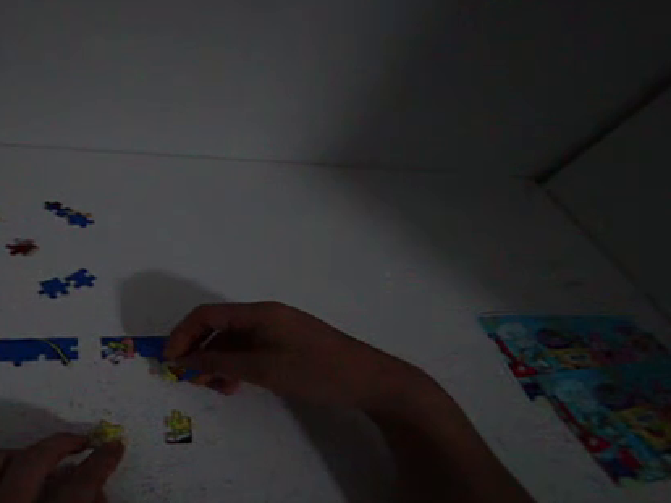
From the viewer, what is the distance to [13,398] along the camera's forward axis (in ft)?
0.804

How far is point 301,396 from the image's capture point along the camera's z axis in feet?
0.933

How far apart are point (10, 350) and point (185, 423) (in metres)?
0.126

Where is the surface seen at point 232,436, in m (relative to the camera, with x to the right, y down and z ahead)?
(-0.056, 0.147, 0.289)

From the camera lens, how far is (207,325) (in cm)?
29.0

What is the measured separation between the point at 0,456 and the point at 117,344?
0.412 feet

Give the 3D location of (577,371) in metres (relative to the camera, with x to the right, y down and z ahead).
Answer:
(0.172, 0.124, 0.459)

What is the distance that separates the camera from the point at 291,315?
29.6 centimetres

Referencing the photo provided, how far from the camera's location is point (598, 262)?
58.4cm

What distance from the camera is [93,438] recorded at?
24.1 centimetres

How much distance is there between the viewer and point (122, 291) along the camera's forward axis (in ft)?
1.110

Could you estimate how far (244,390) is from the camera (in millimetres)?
316

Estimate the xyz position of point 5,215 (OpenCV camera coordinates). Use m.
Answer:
(-0.252, -0.044, 0.350)

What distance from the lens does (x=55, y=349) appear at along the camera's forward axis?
0.280m
